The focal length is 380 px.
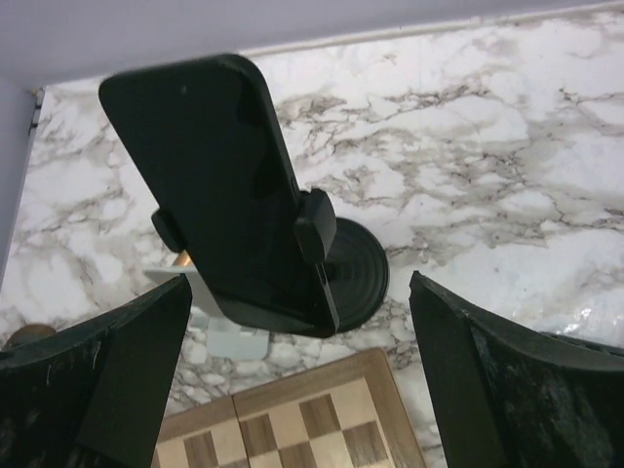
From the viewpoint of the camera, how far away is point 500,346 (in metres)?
0.080

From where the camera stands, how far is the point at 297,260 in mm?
170

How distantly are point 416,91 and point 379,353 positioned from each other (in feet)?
0.864

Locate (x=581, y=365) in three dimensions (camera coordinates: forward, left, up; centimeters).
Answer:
(6.4, -4.5, -2.2)

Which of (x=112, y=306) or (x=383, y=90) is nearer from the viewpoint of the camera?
(x=383, y=90)

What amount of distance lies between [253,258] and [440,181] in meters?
0.249

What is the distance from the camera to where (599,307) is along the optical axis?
0.311 metres

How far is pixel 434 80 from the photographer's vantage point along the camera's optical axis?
391mm

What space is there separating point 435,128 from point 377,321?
198mm

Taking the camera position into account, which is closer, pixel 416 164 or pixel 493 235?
pixel 493 235

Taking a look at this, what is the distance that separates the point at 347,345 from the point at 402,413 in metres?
0.075

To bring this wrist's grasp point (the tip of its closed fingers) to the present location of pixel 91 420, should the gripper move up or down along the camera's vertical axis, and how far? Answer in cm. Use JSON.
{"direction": "down", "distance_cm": 2.1}

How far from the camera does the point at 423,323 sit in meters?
0.131

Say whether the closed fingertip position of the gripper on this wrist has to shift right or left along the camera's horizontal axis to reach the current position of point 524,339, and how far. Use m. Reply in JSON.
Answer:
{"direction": "right", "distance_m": 0.052}

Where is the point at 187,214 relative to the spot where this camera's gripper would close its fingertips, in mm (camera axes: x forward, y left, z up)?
(23, 51, 29)

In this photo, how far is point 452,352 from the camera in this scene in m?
0.103

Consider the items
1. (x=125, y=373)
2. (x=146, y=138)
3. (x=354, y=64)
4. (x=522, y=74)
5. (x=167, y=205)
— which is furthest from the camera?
(x=354, y=64)

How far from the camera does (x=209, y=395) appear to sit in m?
0.381

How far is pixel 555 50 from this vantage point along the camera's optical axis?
36.6 cm

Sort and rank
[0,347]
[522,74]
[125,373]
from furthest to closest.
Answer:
1. [0,347]
2. [522,74]
3. [125,373]

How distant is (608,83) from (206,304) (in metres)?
0.414

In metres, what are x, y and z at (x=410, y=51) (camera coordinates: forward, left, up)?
(0.405, -0.103, 0.197)

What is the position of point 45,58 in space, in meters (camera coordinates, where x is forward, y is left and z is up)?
(0.504, 0.359, 0.236)

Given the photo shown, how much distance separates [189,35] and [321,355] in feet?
1.304

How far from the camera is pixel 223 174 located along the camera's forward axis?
0.149 m

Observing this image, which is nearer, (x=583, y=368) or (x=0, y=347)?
(x=583, y=368)

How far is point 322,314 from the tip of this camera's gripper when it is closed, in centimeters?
4.8
